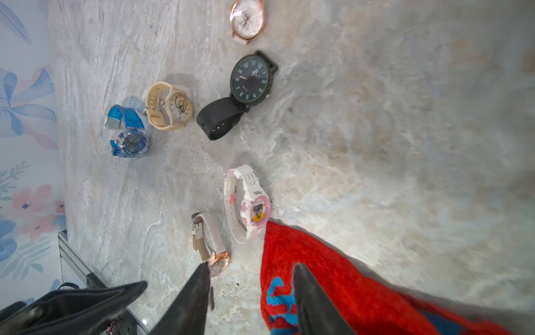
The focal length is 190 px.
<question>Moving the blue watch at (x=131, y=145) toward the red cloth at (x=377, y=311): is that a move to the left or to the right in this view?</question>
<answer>right</answer>
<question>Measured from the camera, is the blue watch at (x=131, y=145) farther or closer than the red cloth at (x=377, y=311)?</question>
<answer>farther</answer>
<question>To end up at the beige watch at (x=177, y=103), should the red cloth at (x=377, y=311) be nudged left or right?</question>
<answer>left</answer>
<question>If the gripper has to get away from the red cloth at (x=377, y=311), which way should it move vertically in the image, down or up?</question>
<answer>up</answer>
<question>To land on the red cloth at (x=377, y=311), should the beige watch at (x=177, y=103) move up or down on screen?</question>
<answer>down</answer>
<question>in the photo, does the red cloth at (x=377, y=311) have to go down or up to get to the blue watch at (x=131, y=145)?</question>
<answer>up</answer>
